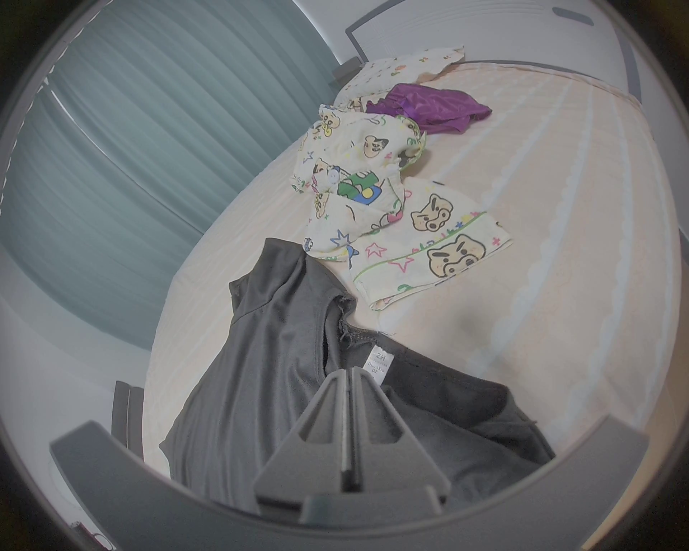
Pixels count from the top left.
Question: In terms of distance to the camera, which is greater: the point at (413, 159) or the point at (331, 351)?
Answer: The point at (413, 159).

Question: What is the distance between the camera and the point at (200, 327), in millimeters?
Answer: The point at (200, 327) sits about 353 mm away.

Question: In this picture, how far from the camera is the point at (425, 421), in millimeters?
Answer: The camera is 99 mm from the point at (425, 421).

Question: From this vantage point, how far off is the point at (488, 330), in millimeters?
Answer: About 113 mm.

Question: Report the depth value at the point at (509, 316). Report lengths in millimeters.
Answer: Close to 108 mm.

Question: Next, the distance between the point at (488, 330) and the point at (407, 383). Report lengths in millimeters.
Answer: That's roughly 72 mm.

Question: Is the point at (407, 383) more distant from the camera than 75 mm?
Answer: Yes.

